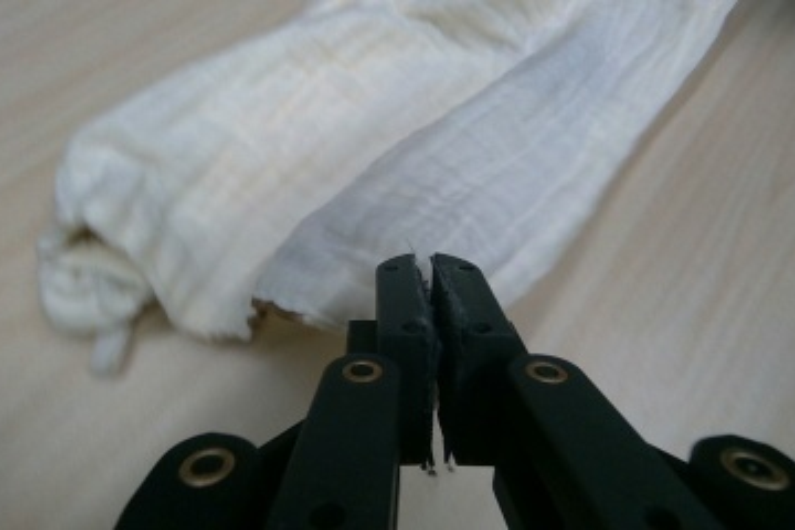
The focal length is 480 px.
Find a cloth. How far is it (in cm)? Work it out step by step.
Pixel: (244, 146)
Opposite edges: (56, 215), (656, 109)
Apparent size = √((656 - 56)² + (215 - 109)²) = 609 px
True size ≈ 23.9 cm
Distance from the camera = focal length × true size / apparent size = 480 × 23.9 / 609 = 18.8 cm
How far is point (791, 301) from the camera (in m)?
0.178
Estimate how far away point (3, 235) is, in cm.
16.2
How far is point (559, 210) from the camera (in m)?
0.181
